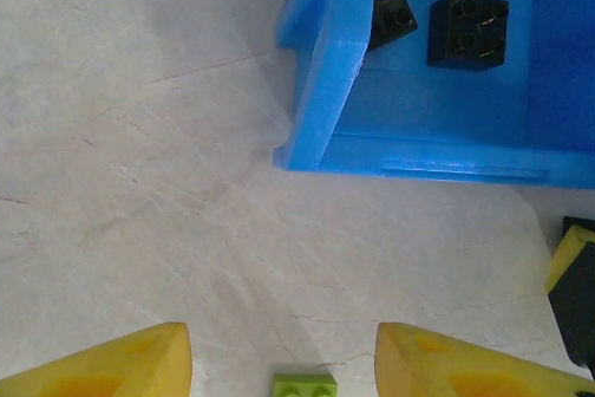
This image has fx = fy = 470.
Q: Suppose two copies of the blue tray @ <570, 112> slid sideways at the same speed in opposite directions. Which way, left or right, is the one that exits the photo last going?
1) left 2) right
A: 1
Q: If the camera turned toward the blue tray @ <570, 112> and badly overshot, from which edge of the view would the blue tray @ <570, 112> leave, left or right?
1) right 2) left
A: 2
